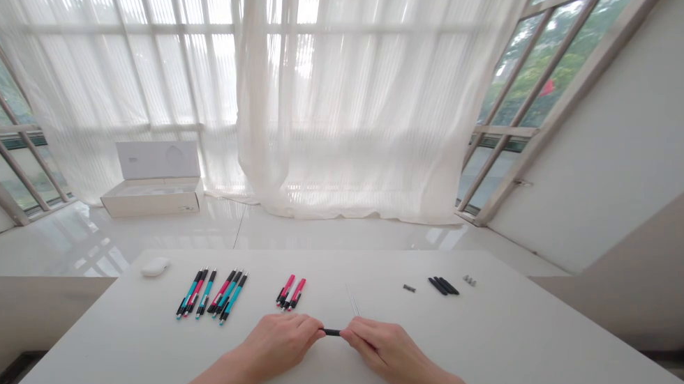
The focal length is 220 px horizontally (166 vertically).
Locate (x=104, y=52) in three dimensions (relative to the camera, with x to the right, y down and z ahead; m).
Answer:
(-0.803, -0.657, 0.565)

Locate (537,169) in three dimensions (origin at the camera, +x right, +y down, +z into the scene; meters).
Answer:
(0.550, -0.087, 0.870)

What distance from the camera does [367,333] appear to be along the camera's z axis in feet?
1.04

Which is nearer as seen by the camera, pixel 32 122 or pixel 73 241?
pixel 32 122

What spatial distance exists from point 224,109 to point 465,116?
3.026ft

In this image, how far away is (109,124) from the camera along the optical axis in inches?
26.28

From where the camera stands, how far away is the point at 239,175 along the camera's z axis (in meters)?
0.96

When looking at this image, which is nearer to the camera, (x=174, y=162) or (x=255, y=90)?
(x=255, y=90)

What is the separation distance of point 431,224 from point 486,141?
0.45m

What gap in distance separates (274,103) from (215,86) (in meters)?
0.25

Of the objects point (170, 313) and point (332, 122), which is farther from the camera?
point (332, 122)

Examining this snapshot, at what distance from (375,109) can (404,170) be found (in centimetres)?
35.7

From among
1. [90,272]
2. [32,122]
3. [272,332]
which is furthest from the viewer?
[90,272]

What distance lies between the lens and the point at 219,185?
3.125 ft

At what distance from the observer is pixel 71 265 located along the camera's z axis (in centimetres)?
68.5

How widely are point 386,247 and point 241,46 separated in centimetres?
139.6

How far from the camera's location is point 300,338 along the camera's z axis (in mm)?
286

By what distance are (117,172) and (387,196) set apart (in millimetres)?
1242

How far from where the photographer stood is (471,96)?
0.97m

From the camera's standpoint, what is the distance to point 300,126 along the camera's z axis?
0.87 m

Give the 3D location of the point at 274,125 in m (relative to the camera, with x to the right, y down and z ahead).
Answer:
(-0.265, -0.352, 0.838)

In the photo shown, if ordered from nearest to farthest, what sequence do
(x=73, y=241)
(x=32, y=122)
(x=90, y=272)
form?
1. (x=32, y=122)
2. (x=73, y=241)
3. (x=90, y=272)

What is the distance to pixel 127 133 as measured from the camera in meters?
0.72
